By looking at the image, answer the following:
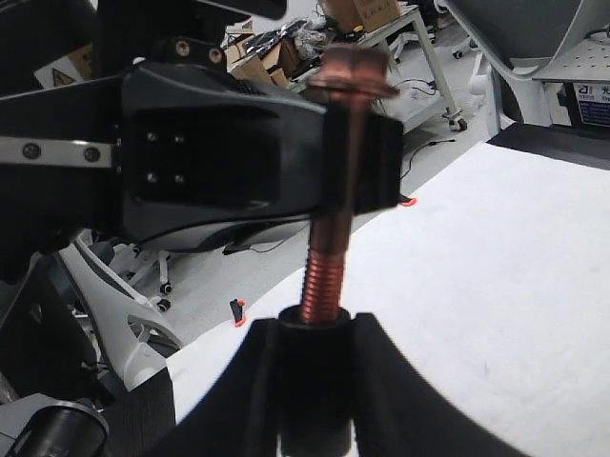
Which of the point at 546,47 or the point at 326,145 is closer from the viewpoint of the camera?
the point at 326,145

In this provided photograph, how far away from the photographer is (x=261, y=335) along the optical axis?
4.13 inches

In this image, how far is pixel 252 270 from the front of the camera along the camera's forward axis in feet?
6.498

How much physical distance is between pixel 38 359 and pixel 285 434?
1137 millimetres

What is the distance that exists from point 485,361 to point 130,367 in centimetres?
76.9

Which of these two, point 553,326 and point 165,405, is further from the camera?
point 165,405

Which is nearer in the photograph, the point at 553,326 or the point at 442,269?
the point at 553,326

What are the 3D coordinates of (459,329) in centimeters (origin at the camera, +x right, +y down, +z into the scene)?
(14.7, 11.9, 45.9)

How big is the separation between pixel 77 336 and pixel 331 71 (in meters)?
1.307

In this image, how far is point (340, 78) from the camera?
0.091 meters

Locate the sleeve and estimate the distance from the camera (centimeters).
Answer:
(312,355), 9.9 centimeters

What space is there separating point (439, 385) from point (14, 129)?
0.389m

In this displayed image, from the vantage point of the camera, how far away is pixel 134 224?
0.135 m

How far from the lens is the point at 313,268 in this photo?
0.101 meters

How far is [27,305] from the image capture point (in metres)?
1.069

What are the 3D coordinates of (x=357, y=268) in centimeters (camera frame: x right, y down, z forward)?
(6.5, 7.9, 62.0)

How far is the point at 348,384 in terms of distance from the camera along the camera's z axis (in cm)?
10.2

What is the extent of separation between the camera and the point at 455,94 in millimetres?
2124
